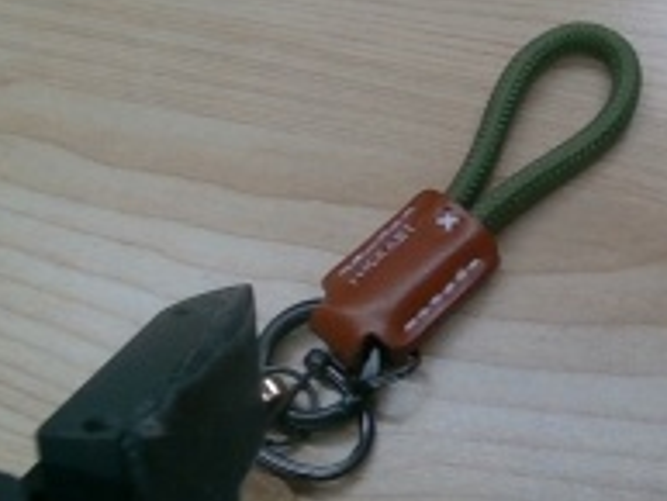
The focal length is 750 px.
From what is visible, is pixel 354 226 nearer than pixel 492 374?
No

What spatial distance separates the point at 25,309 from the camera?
0.596 ft

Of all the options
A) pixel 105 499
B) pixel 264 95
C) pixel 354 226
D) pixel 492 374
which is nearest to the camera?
pixel 105 499

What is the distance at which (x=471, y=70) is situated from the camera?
0.623 ft

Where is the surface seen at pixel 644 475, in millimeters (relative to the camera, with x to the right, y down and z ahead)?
(58, 42, 132)

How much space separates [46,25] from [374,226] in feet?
0.39

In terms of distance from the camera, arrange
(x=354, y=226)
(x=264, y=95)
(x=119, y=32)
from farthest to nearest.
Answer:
(x=119, y=32) → (x=264, y=95) → (x=354, y=226)

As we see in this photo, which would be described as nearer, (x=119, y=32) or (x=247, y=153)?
(x=247, y=153)

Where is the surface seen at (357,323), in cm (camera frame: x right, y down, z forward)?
(0.5, 1.4, 14.7)

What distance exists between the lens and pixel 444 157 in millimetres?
178

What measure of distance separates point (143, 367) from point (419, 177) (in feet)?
0.35

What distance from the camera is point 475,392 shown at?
0.15 meters

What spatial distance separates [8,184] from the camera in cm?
20.2

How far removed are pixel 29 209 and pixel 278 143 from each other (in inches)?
2.42

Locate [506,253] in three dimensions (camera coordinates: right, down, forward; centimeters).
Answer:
(3.8, 0.1, 16.1)

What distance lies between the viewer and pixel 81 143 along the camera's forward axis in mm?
204

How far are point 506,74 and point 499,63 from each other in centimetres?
1.3

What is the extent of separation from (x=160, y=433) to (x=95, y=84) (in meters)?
0.16

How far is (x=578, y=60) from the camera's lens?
0.605 ft

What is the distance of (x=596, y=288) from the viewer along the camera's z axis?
15.3 centimetres

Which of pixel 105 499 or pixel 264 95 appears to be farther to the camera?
pixel 264 95

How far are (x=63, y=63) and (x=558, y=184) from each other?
0.14 m

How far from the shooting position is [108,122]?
0.21 metres
